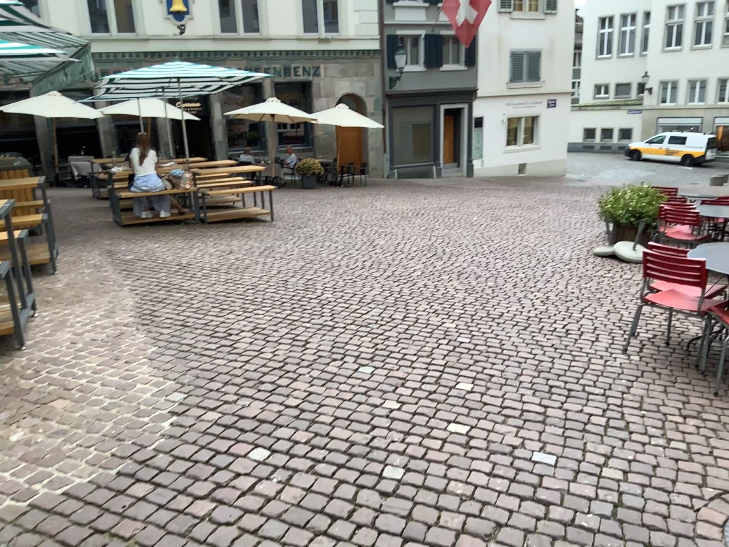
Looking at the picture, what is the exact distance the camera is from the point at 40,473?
265 cm

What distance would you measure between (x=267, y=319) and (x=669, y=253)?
298cm

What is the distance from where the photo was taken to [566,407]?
3459mm

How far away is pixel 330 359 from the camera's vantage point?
416 centimetres

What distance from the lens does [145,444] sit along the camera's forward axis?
2.89 metres

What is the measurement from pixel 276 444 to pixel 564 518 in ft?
4.37

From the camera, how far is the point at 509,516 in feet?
7.95

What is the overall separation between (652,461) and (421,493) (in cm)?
117

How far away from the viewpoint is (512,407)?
3441mm

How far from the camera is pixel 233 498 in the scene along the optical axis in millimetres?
2477

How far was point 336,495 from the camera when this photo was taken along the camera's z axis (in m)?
2.52

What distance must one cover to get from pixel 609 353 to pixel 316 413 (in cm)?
231

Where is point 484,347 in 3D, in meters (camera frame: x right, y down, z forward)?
(0.93, 0.54, 4.46)

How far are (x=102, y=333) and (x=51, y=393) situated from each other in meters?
1.08

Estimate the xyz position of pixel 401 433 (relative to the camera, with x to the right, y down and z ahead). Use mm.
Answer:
(222, 817, 3104)

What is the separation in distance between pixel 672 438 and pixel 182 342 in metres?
3.16

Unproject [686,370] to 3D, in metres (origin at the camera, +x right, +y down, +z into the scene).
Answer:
(2.21, 0.65, 4.08)

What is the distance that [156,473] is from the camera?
2652mm
